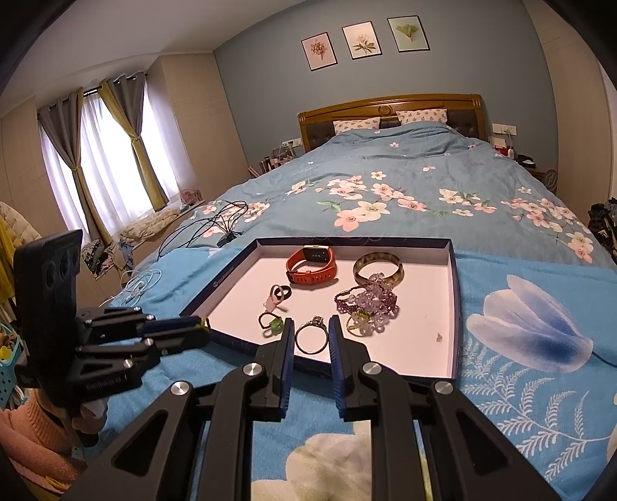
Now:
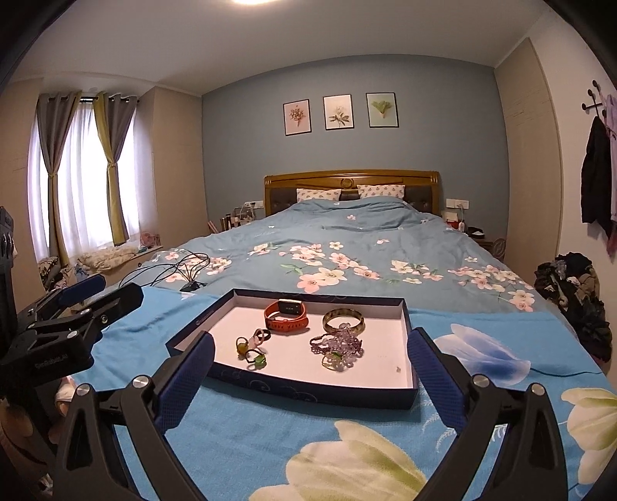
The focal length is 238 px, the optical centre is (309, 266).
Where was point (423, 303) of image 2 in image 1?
[476, 241]
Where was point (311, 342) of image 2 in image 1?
[337, 298]
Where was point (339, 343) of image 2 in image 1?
[369, 301]
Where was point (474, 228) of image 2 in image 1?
[524, 156]
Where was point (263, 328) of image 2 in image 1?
[283, 283]
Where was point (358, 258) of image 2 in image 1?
[402, 187]
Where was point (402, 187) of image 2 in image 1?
[444, 111]
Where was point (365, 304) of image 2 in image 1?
[404, 246]
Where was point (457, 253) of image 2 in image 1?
[509, 182]
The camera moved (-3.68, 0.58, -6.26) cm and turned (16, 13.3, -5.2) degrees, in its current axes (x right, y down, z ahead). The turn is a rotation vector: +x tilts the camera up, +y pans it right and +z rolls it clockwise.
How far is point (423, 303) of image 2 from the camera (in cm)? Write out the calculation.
Match in image 1: (476, 241)
Lens distortion: too large to triangulate
Depth ≈ 52.8 cm
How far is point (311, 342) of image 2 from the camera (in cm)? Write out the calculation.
Match in image 1: (337, 298)
Lens distortion: small
With the camera's turn undone = (337, 298) rotated by (-16, -13.3, 5.2) degrees = (275, 371)
Shift in x = 275 − 311 = -36 px
Pixels from centre = 275 − 309 = -34 px
Depth = (focal length × move right − pixels from centre × move ahead) ÷ shift = (238 × (-3.68) − (-34) × (-6.26)) ÷ (-36) = (-875.84 − 212.84) ÷ (-36) = -1088.68 ÷ (-36) = 30.2 cm
